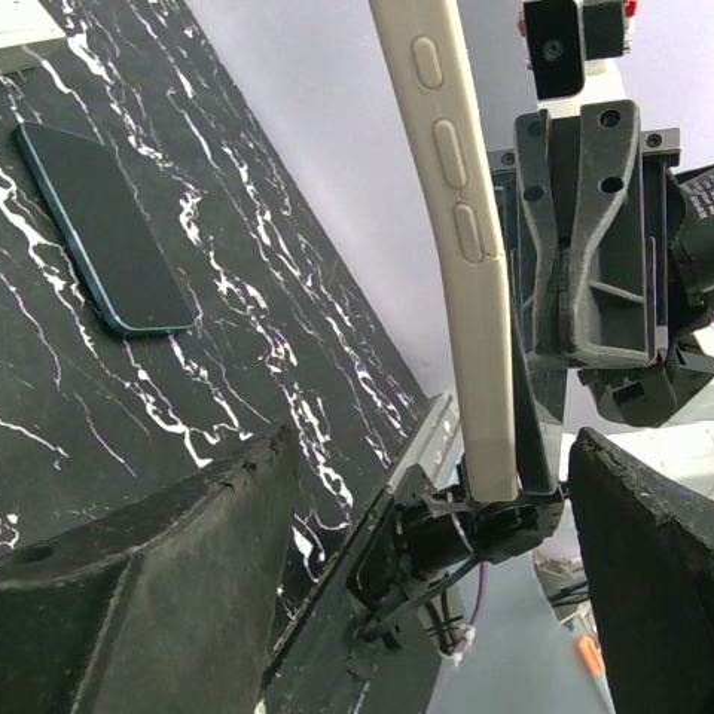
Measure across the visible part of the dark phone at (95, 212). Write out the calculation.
Real span ≈ 14.6 cm
Edge pixels: (54, 130), (157, 334)
Span in the image = √((157 − 54)² + (334 − 130)²) = 229 px
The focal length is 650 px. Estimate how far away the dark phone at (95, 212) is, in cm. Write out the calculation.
Depth = focal length × real span / span in the image = 650 × 14.6 / 229 = 41.4 cm
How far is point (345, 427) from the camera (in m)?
0.567
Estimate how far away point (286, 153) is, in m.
0.732
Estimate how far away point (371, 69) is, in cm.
70.9
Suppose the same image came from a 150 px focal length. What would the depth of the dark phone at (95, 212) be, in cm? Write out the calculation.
Depth = focal length × real span / span in the image = 150 × 14.6 / 229 = 9.6 cm
